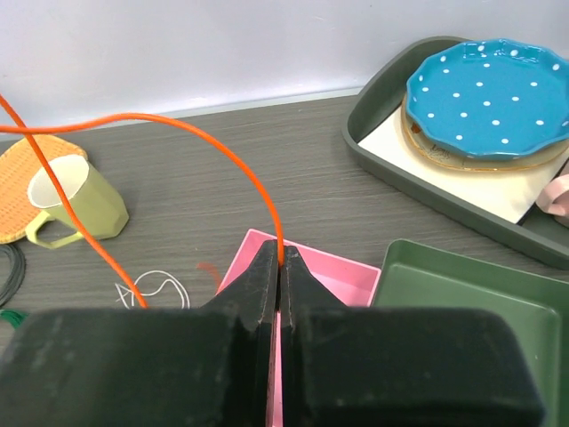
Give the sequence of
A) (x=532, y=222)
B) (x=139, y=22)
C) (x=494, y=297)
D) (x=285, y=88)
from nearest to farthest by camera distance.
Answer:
1. (x=494, y=297)
2. (x=532, y=222)
3. (x=139, y=22)
4. (x=285, y=88)

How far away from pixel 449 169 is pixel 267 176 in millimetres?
246

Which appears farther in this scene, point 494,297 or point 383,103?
point 383,103

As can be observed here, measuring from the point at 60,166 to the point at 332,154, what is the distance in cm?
36.9

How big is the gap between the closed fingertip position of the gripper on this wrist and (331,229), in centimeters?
30.8

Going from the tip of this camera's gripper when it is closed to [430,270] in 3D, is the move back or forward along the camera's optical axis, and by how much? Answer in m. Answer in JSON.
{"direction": "forward", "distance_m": 0.243}

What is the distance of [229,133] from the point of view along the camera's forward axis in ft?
1.897

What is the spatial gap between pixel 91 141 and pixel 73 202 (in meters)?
0.269

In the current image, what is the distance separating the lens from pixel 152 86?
2.010 ft

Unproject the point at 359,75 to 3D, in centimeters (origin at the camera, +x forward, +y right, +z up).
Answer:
(58.1, 12.3, 23.1)

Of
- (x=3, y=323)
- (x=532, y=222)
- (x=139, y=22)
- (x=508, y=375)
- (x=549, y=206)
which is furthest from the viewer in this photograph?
(x=139, y=22)

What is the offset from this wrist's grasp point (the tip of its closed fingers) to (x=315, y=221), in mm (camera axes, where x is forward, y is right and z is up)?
(312, 41, 6)

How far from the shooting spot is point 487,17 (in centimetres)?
49.4

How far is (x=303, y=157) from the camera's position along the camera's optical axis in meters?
0.523

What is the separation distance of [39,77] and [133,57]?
18.8 centimetres

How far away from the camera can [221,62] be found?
56.9cm

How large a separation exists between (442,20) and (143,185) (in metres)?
0.514

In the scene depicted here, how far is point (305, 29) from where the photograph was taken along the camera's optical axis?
0.518 meters

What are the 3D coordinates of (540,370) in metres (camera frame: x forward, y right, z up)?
(0.329, 0.244, -0.150)

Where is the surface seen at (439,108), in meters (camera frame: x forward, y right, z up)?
(0.440, 0.195, 0.133)

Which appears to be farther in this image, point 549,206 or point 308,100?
point 308,100

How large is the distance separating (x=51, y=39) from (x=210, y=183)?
0.341m

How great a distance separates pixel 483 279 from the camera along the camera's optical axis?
0.364 m

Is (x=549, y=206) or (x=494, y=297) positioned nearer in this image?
(x=549, y=206)

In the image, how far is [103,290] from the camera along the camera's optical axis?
0.469 metres

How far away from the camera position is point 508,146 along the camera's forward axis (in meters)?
0.390

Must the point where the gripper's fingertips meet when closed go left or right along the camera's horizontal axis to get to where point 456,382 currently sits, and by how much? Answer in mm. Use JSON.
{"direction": "right", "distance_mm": 18}
